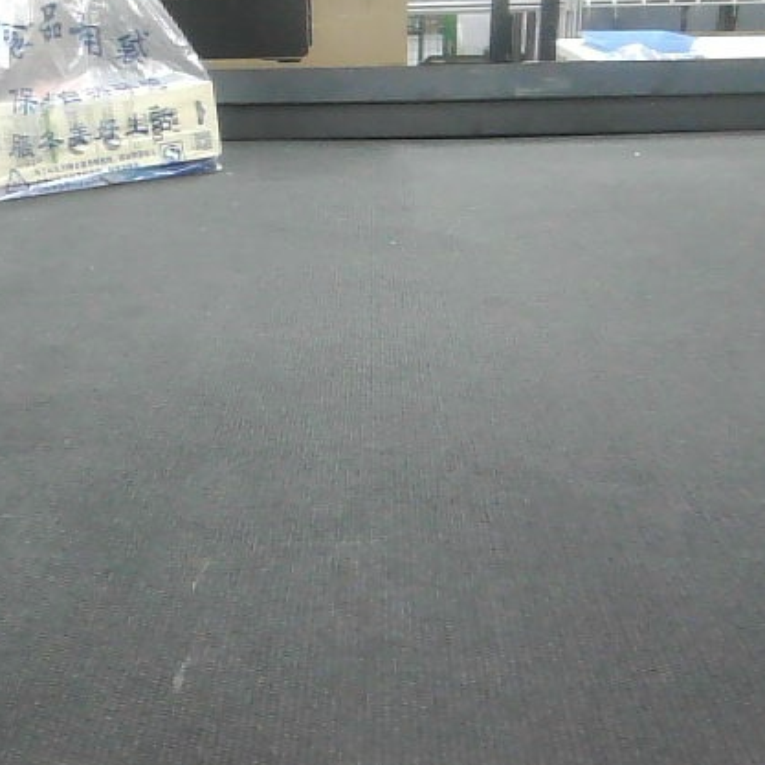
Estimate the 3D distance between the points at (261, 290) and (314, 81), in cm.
52.0
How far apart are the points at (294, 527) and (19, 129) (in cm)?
61.5
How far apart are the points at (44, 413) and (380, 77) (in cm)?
71.4
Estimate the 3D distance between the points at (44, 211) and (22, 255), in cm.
13.3
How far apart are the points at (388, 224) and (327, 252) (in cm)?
8.4
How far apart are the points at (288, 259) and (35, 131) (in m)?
0.324
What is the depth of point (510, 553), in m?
0.316
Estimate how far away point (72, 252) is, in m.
0.662
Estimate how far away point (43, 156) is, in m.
0.817
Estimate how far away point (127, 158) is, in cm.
85.1
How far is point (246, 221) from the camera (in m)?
0.731
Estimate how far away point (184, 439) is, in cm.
39.4
